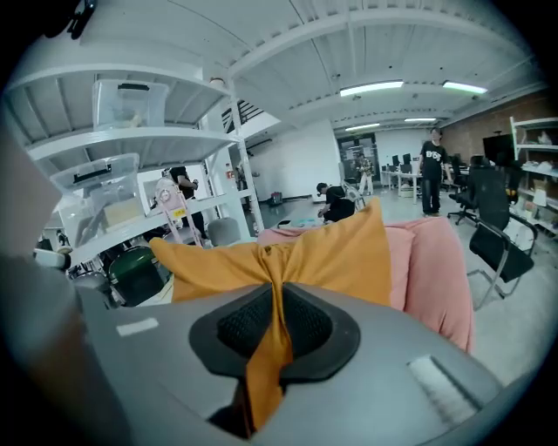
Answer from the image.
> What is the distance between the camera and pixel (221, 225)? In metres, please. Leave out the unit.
1.10
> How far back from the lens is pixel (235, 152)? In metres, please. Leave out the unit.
4.69
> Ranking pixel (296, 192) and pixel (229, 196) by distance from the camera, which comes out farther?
pixel (296, 192)
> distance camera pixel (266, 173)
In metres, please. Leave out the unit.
4.94
